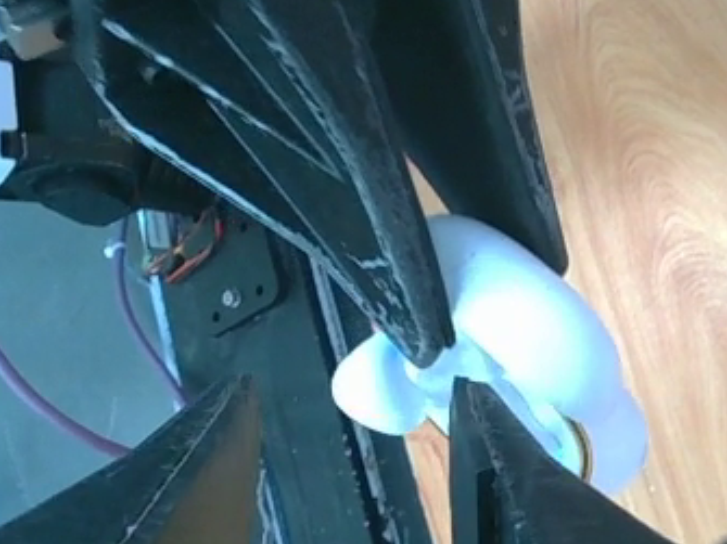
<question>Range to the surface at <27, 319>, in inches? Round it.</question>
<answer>The camera is 28 in from the surface at <27, 319>.</answer>
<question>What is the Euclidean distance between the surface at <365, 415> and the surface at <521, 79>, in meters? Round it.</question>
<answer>Approximately 0.07 m.</answer>
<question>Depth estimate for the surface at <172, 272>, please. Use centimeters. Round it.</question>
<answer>59 cm.</answer>
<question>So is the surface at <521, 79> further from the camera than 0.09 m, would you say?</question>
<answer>Yes</answer>
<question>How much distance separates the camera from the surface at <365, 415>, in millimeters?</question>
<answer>Depth: 173 mm.</answer>
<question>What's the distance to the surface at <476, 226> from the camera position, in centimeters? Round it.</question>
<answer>Roughly 16 cm.</answer>
